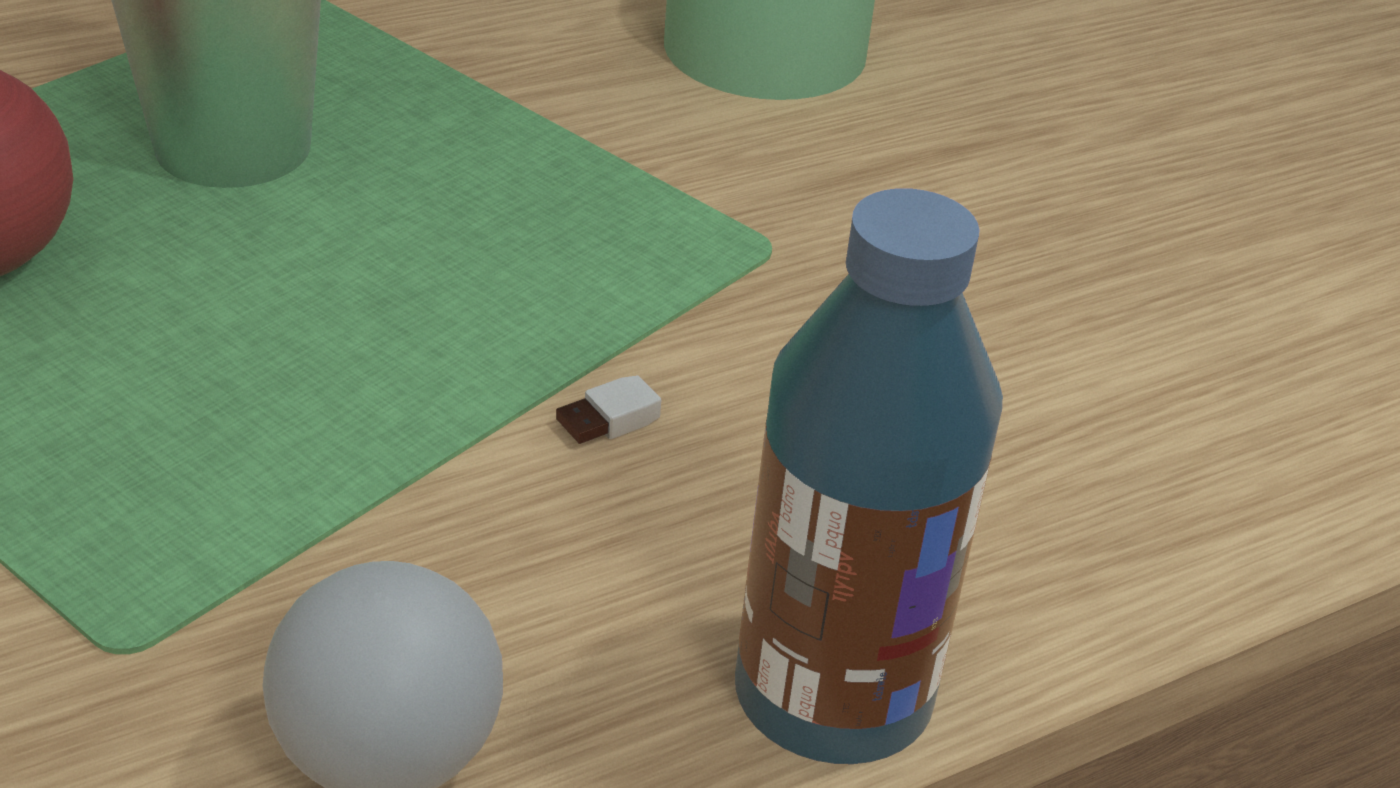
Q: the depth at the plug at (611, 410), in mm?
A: around 604 millimetres
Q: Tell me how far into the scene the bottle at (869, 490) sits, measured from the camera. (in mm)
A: around 444 millimetres
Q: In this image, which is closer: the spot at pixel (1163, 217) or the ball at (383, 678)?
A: the ball at (383, 678)
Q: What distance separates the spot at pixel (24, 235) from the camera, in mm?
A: around 621 millimetres
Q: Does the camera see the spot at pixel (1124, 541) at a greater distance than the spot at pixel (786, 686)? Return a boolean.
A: true
